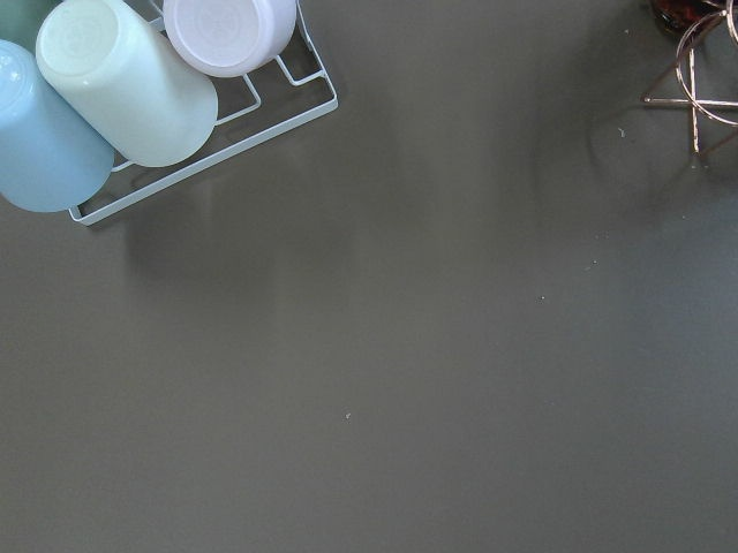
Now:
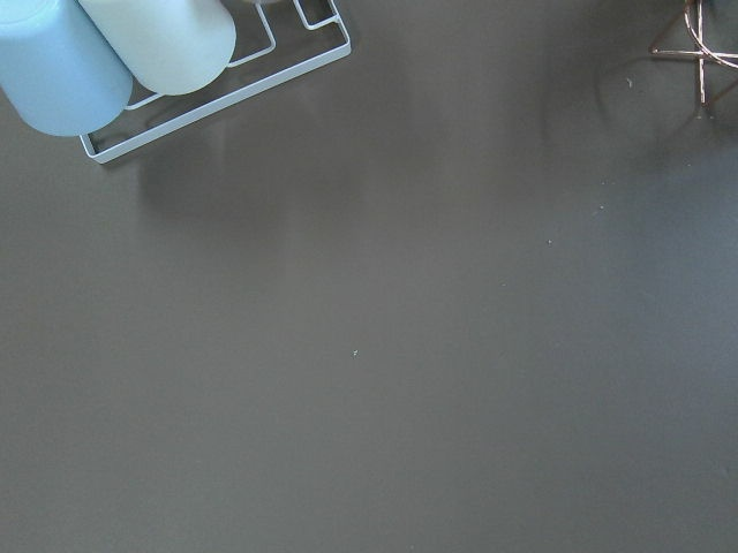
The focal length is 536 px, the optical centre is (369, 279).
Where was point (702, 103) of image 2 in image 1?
[696, 152]
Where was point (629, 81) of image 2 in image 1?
[621, 130]
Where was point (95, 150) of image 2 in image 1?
[81, 213]
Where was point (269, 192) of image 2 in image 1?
[257, 252]
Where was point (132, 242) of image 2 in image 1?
[120, 305]
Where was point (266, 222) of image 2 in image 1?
[256, 283]
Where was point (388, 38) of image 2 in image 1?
[375, 91]
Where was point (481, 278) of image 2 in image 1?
[474, 336]
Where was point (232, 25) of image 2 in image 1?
[213, 93]
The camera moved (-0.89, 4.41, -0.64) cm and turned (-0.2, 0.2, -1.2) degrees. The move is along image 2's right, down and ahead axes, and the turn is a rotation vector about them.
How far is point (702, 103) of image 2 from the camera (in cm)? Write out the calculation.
Same point in image 1: (696, 152)
Lens distortion: small
Without the rotation = (696, 152) rotated by (0.2, -0.2, 1.2) degrees = (696, 157)
Disparity in y = 157 - 103 = 54 px
Pixels from centre = 157 - 279 = -122 px
Depth = (focal length × move down - pixels from centre × move ahead) / disparity = (536 × 4.41 - (-122) × (-0.64)) / 54 = (2363.76 - 78.08) / 54 = 2285.68 / 54 = 42.3 cm
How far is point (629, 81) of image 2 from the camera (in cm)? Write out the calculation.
Same point in image 1: (621, 130)
Lens distortion: small
Without the rotation = (621, 130) rotated by (0.2, -0.2, 1.2) degrees = (622, 134)
Disparity in y = 134 - 81 = 53 px
Pixels from centre = 134 - 279 = -145 px
Depth = (focal length × move down - pixels from centre × move ahead) / disparity = (536 × 4.41 - (-145) × (-0.64)) / 53 = (2363.76 - 92.8) / 53 = 2270.96 / 53 = 42.8 cm
